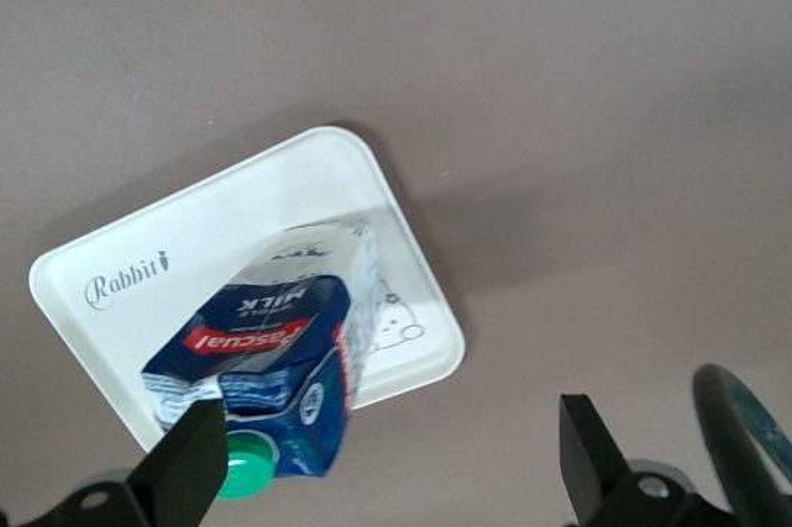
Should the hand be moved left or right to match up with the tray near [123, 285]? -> I'm going with left.
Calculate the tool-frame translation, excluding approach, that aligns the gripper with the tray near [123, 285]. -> In the gripper's frame, pointing the fingers straight at the tray near [123, 285] calls for a shift of 229 mm left and 41 mm down.
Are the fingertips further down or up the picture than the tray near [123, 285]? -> In the picture, the fingertips appear further down.
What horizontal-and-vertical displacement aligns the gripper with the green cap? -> Move 61 mm left and 56 mm down to align with the green cap.
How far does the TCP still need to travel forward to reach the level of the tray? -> Approximately 279 mm.
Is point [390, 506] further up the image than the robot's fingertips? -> No.
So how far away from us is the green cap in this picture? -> It's 230 mm away.
